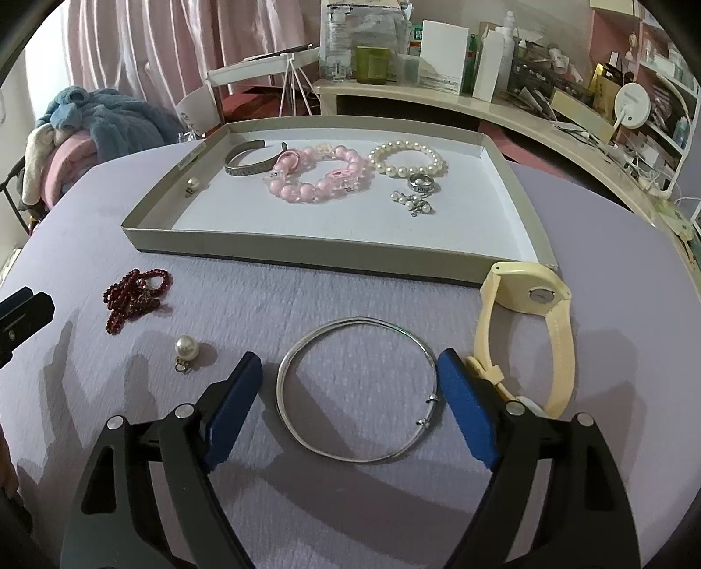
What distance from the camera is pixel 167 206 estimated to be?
0.631 ft

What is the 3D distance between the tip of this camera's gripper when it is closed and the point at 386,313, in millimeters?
29

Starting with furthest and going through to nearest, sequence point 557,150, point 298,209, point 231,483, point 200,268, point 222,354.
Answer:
point 557,150 → point 298,209 → point 200,268 → point 222,354 → point 231,483

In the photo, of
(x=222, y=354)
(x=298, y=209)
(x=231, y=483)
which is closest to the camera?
(x=231, y=483)

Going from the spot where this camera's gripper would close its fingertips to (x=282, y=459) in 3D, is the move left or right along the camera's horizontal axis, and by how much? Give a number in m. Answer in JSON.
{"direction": "left", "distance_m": 0.029}

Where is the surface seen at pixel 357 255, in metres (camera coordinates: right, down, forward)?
(0.004, -0.015, 0.136)

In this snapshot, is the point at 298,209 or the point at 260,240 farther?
the point at 298,209

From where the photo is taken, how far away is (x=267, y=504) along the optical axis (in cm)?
8.0

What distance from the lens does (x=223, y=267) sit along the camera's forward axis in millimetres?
156

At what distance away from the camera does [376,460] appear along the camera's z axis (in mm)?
93

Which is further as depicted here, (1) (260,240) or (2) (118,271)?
(2) (118,271)

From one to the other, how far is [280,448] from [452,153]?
28.6 cm

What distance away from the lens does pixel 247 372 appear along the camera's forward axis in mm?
97

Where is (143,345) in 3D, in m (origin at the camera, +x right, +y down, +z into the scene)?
(-0.122, 0.036, 0.123)

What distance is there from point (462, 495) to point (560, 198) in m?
0.287

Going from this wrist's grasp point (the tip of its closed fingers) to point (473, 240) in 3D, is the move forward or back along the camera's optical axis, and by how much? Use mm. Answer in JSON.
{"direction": "forward", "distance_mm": 38}

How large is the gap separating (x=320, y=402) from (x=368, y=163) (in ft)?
0.644

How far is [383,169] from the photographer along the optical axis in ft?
0.695

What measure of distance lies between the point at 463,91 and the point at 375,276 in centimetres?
64.2

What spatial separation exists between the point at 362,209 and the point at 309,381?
12.2 cm

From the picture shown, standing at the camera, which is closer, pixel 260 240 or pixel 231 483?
pixel 231 483

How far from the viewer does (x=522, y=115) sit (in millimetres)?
457

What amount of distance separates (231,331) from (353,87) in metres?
0.555

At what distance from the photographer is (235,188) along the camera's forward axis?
0.683 ft

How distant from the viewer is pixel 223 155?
0.248 meters

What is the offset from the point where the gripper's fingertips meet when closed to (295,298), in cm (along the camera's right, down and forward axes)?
(-3.0, -2.9, 1.3)

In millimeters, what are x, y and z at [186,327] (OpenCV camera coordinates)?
(-92, 24, 131)
